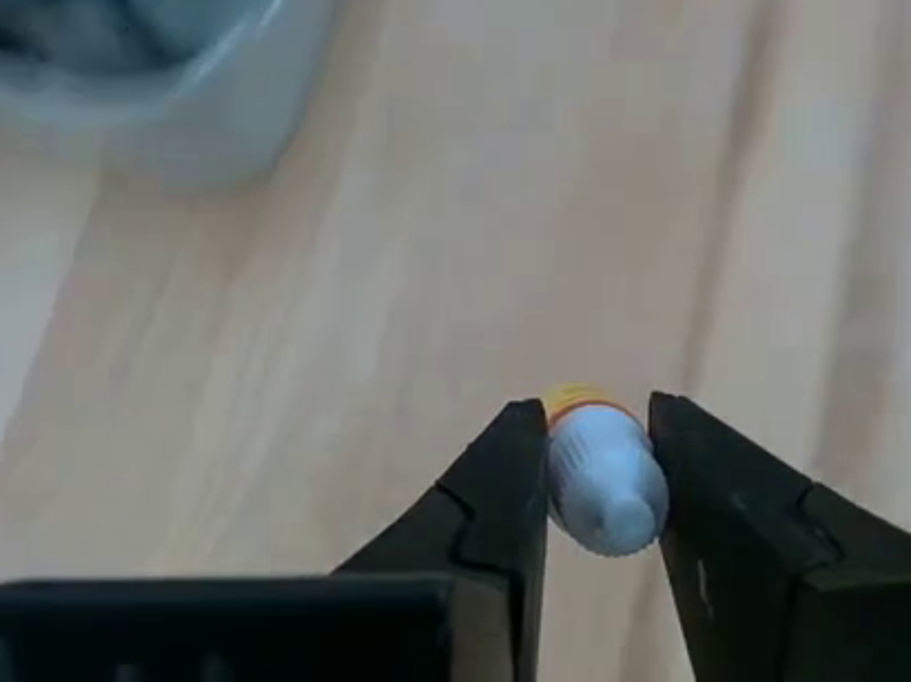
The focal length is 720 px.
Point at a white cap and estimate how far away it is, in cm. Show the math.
Position in the image: (604, 472)
Edge pixels: (598, 403), (617, 554)
Size in pixels = √((617 − 598)² + (554 − 403)²) = 152 px
Real size ≈ 2.0 cm
Depth = focal length × real size / size in pixels = 720 × 2.0 / 152 = 9.5 cm
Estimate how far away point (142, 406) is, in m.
0.21
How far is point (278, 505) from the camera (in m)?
0.21
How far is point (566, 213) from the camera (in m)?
0.24
